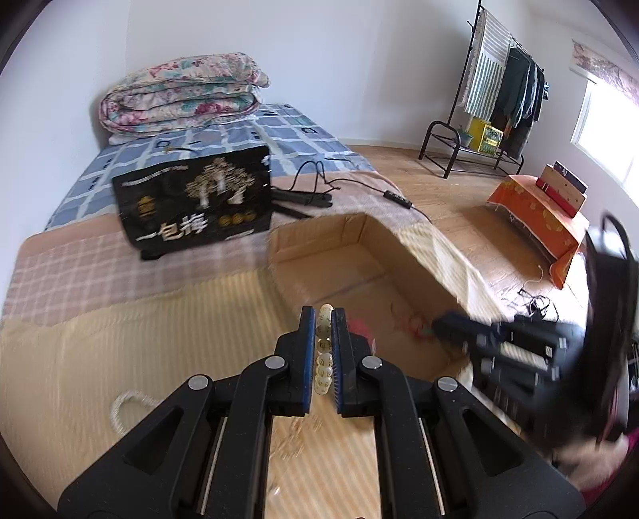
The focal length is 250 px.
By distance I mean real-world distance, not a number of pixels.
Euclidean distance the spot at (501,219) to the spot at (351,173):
53.2 inches.
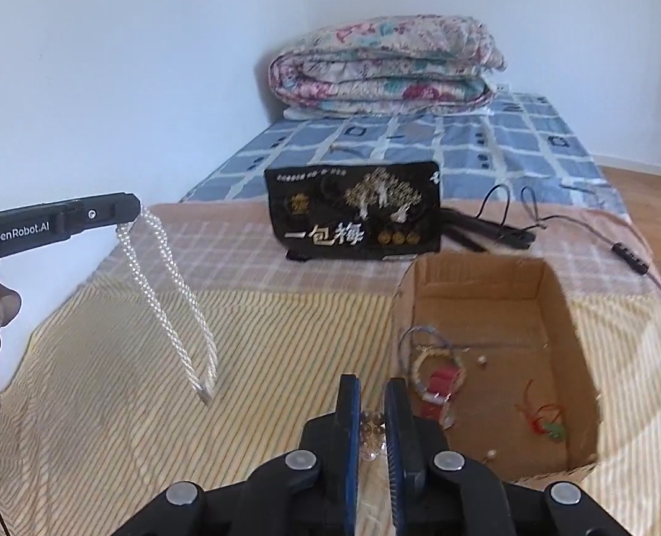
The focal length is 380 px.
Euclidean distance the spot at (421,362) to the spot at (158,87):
32.6 inches.
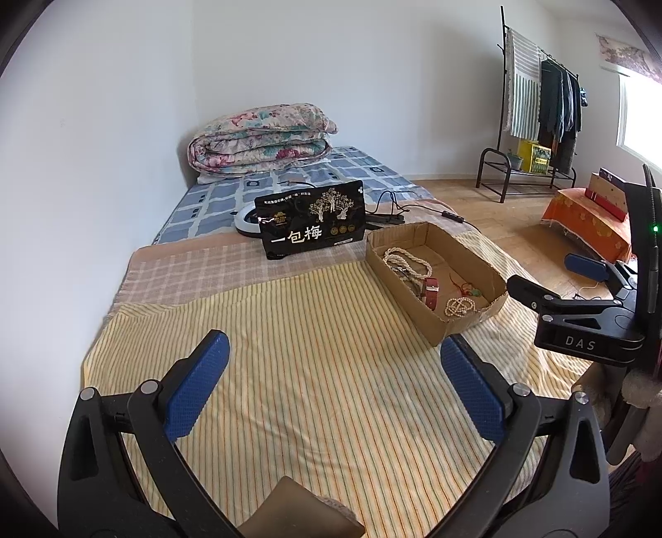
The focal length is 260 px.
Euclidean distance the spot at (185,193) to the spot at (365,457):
49.9 inches.
